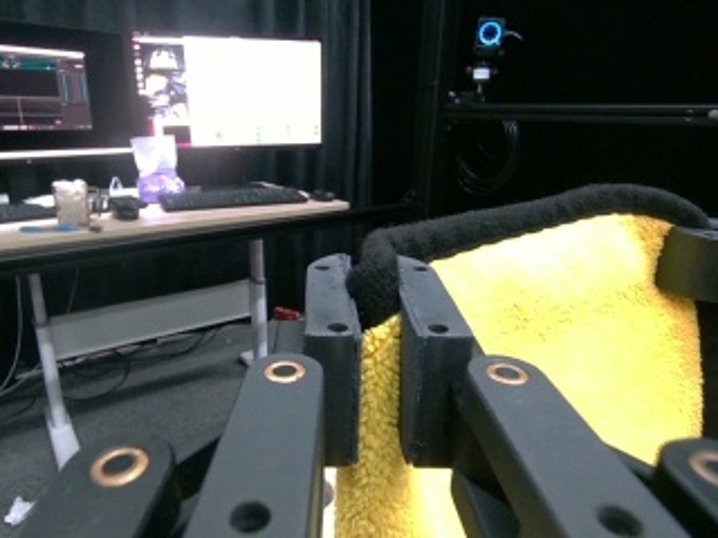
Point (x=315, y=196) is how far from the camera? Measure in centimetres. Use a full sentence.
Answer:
The distance between the lens and point (x=315, y=196) is 155.6 cm.
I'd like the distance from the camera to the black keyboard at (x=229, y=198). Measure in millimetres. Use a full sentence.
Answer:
The camera sees the black keyboard at (x=229, y=198) at a depth of 1426 mm.
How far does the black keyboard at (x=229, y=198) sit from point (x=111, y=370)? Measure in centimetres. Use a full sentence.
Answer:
distance from point (x=111, y=370) to the black keyboard at (x=229, y=198) is roughly 96.7 cm
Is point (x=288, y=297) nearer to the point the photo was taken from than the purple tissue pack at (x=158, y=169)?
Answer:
No
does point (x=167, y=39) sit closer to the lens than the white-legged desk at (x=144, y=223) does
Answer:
No
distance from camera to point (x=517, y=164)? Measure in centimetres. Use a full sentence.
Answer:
The camera sees point (x=517, y=164) at a depth of 141.0 cm.
